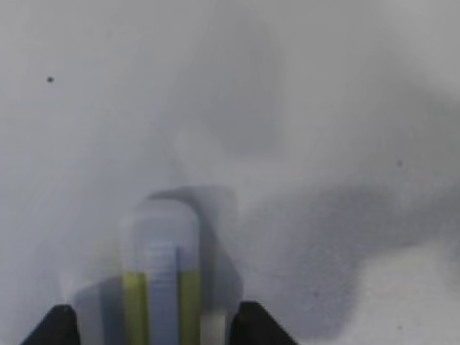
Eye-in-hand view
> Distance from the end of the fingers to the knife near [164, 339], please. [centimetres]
Roughly 1.0 centimetres.
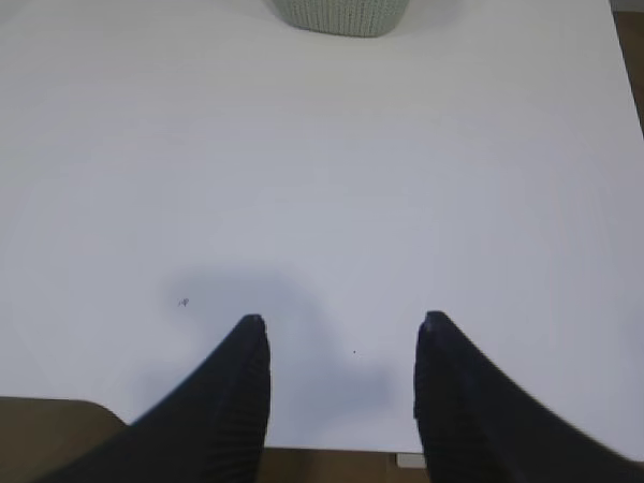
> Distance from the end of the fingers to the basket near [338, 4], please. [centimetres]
Roughly 40.9 centimetres.
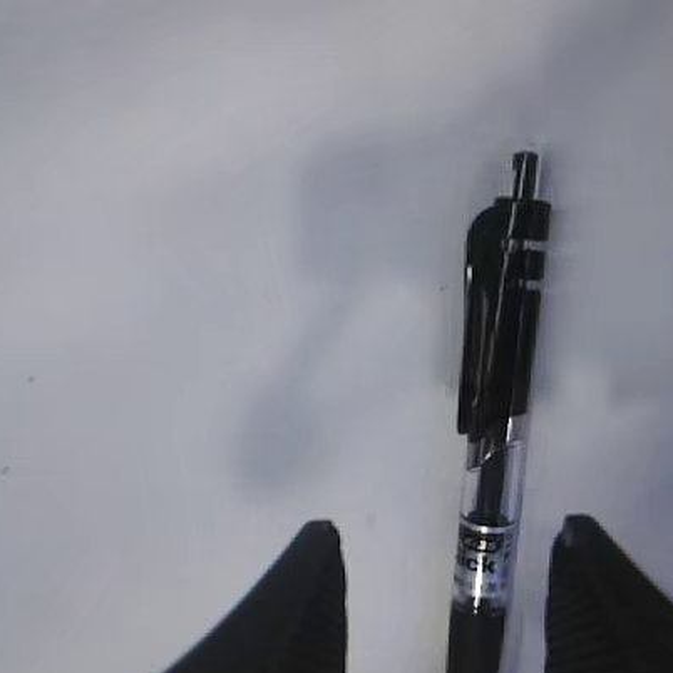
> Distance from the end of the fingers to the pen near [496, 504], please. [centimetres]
Roughly 4.9 centimetres.
